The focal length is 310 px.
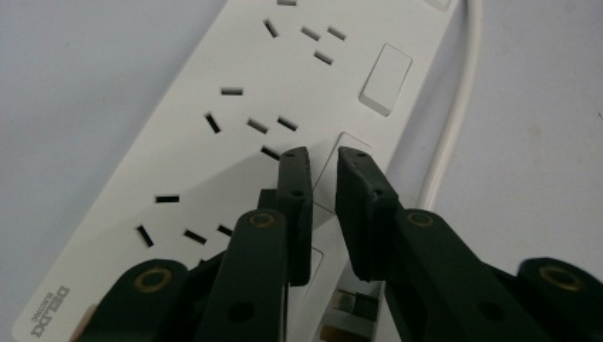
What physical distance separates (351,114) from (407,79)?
1.16 inches

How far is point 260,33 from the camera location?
0.118 m

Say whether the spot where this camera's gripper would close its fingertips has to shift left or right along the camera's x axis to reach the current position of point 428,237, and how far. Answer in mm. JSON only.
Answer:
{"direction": "right", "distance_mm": 18}

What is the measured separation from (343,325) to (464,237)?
73 mm

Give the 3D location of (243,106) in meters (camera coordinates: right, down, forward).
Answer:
(-0.021, -0.024, 0.112)

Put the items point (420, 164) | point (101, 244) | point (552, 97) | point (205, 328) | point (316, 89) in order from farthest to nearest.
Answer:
point (552, 97) > point (420, 164) > point (316, 89) > point (101, 244) > point (205, 328)

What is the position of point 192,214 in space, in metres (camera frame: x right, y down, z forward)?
(-0.037, 0.015, 0.104)

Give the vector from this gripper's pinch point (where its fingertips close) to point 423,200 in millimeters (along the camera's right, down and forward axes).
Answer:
(39, 4, 11)

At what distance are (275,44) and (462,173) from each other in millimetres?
109

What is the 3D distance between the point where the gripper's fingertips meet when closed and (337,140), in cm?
2.0

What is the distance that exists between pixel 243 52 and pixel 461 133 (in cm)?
11.3

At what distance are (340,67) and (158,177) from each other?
0.258ft

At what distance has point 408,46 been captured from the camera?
12.8 centimetres

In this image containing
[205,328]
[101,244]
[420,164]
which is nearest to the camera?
[205,328]

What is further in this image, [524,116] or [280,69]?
[524,116]

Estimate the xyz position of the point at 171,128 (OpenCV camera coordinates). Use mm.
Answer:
(-45, -15, 107)

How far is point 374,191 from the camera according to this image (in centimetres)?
7.5

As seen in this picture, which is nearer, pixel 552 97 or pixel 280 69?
pixel 280 69

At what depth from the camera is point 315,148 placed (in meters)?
0.115

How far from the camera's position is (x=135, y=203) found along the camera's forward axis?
0.332 ft

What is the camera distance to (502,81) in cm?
16.5

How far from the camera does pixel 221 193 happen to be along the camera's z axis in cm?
10.6

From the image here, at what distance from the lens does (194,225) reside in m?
0.103

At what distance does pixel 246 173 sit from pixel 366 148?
0.046m

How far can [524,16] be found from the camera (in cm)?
17.5

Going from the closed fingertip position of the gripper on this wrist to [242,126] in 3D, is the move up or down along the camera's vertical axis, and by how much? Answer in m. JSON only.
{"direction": "up", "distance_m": 0.024}

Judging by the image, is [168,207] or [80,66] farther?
[80,66]
